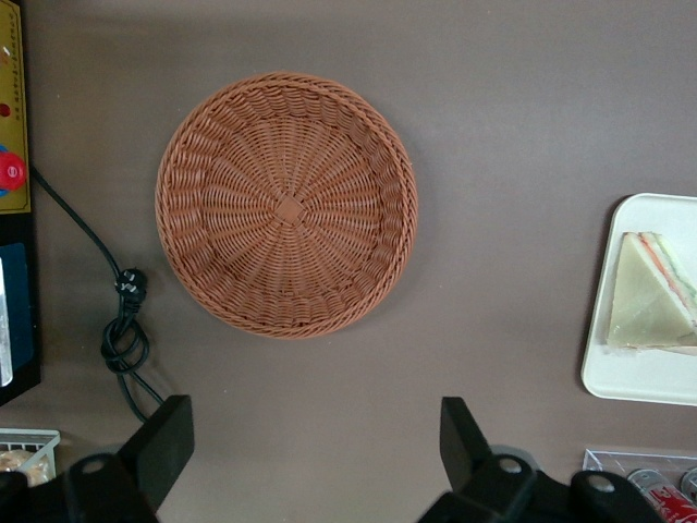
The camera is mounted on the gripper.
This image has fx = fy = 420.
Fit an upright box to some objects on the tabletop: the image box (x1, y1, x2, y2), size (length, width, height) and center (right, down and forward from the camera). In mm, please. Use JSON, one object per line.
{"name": "round wicker basket", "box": [156, 73, 417, 338], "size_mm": [282, 280, 57], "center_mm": [-69, -59, 494]}

